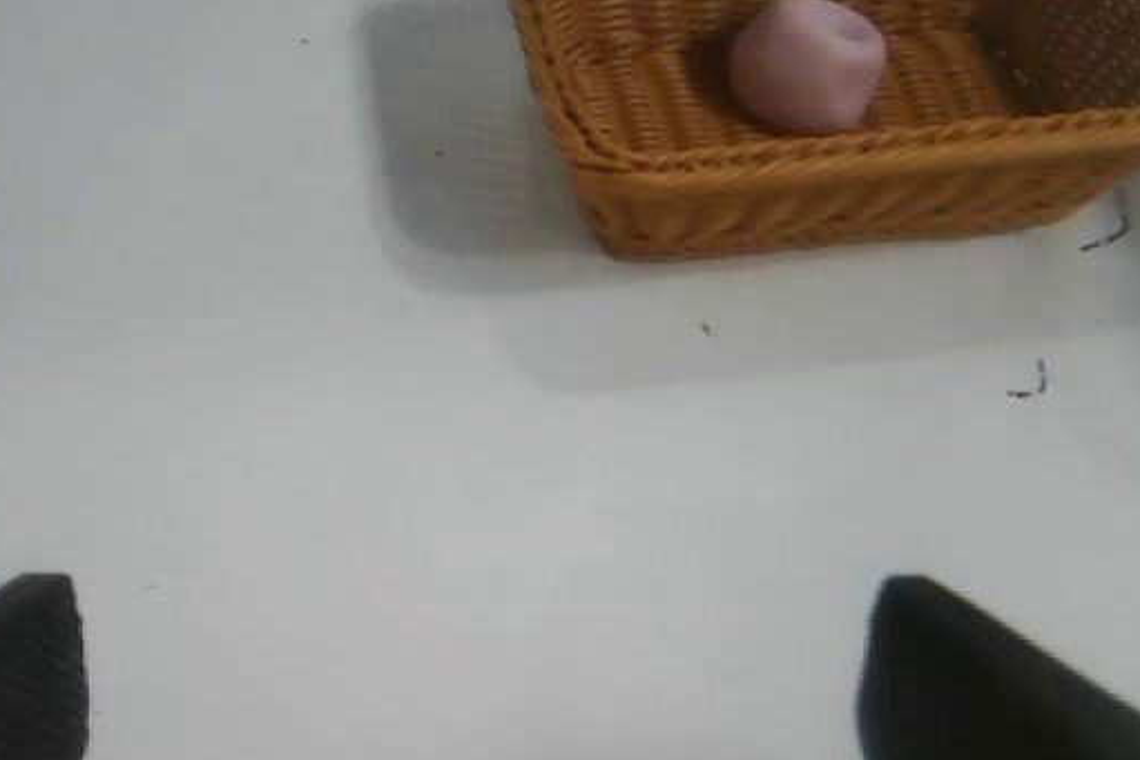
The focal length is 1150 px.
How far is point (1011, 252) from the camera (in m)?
0.448
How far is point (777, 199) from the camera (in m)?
0.393
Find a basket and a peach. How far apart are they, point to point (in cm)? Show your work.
Basket: at (831, 159), depth: about 36.6 cm
Peach: at (806, 61), depth: about 45.0 cm
Offset in the image plane: about 5.8 cm
Depth offset = 45.0 - 36.6 = 8.4 cm
Straight-line distance = sqrt(offset in the image plane^2 + depth offset^2) = sqrt(5.8^2 + 8.4^2) = 10.2 cm
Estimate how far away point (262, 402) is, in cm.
39.9
